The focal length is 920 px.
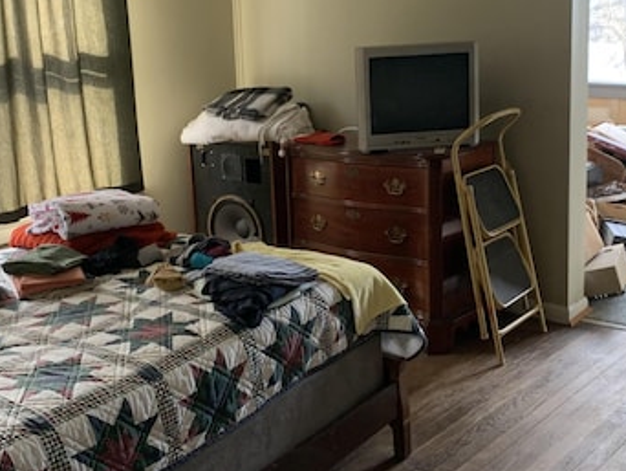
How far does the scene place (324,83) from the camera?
4.64 m

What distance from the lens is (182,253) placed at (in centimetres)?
312

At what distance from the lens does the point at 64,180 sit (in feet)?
13.3

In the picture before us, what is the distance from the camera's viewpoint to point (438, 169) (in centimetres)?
376

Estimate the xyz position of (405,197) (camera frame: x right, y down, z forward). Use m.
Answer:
(0.39, -0.16, 3.86)

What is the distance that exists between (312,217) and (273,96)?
27.5 inches

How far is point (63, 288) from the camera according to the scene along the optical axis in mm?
2838

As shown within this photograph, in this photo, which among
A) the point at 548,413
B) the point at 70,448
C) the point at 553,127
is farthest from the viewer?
the point at 553,127

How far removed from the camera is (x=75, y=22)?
158 inches

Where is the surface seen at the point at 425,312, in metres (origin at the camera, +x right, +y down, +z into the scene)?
(0.48, 0.33, 3.92)

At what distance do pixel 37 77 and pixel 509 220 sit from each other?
2.11 m

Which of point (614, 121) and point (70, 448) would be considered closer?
point (70, 448)

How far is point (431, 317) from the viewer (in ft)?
12.8

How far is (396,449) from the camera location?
9.98ft

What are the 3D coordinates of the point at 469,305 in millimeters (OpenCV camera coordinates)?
(692, 306, 4080)

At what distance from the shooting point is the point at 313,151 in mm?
4129

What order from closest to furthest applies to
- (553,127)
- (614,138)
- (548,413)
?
(548,413) < (553,127) < (614,138)

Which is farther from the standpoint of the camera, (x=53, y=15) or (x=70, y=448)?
(x=53, y=15)

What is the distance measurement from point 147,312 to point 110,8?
202cm

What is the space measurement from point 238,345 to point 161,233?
971 mm

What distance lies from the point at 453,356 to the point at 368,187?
2.62 feet

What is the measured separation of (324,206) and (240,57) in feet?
3.98
